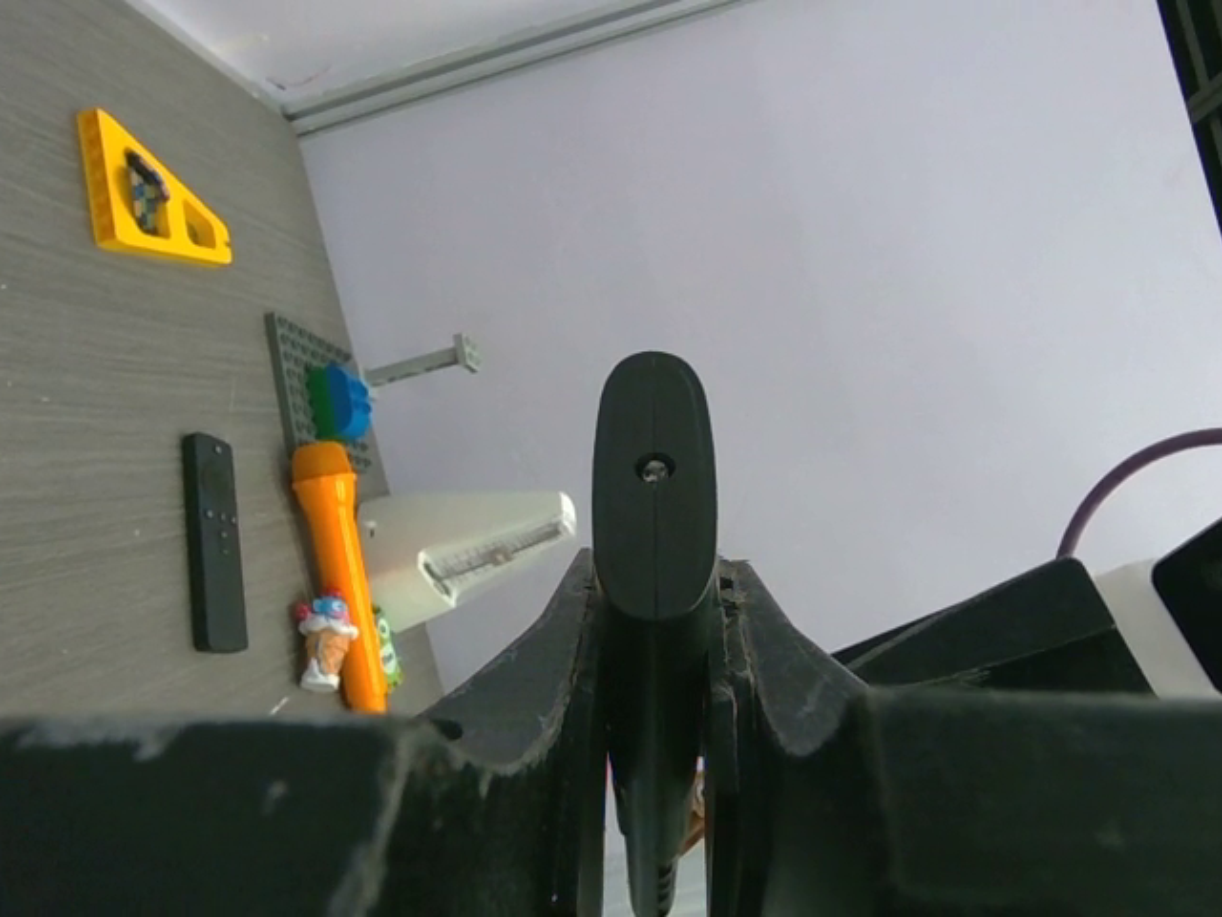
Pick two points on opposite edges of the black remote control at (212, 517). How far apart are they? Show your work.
Actual span ≈ 15.2 cm
Edge pixels: (207, 435), (221, 652)
Span in the image = √((221 - 207)² + (652 - 435)²) = 217 px
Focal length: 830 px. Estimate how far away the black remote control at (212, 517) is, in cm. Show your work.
Depth = focal length · actual span / span in the image = 830 · 15.2 / 217 = 58.1 cm
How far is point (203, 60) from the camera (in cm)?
72.3
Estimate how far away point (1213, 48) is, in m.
2.441
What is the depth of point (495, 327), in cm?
90.5
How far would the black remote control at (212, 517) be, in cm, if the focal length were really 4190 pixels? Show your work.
Depth = focal length · actual span / span in the image = 4190 · 15.2 / 217 = 293.5 cm
